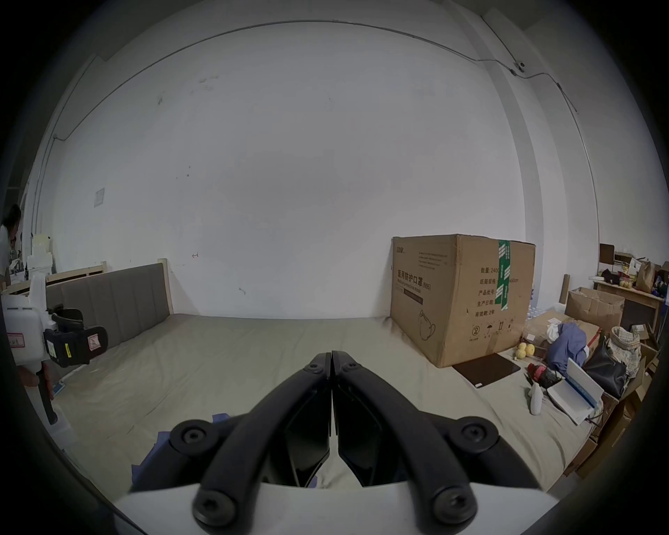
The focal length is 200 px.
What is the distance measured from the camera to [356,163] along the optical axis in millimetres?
1084

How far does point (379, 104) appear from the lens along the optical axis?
1038 millimetres

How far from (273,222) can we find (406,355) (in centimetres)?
96.9

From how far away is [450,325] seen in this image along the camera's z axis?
600mm

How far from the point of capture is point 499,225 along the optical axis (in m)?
1.219

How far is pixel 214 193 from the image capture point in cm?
102.8

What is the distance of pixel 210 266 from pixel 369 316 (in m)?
1.044

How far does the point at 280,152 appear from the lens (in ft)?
3.401

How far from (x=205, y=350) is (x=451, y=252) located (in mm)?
1043

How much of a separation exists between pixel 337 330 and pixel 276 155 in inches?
42.05

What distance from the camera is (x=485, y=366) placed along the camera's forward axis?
0.559 meters

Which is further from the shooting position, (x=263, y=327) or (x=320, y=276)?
(x=320, y=276)

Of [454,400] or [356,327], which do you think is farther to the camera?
[356,327]

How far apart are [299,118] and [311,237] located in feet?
2.588

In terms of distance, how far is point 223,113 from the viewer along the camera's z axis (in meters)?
0.948

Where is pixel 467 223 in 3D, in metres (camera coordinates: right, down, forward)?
(0.949, -0.321, 1.190)

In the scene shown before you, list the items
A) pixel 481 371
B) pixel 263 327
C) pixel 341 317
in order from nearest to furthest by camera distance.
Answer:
1. pixel 481 371
2. pixel 263 327
3. pixel 341 317

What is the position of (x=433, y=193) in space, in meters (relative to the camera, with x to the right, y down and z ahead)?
(0.649, -0.491, 1.144)

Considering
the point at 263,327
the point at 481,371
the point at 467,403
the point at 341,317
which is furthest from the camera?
the point at 341,317

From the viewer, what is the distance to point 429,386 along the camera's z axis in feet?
1.719

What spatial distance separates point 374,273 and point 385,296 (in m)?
0.170

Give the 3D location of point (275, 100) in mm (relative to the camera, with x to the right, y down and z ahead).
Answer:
(-397, -1126, 977)
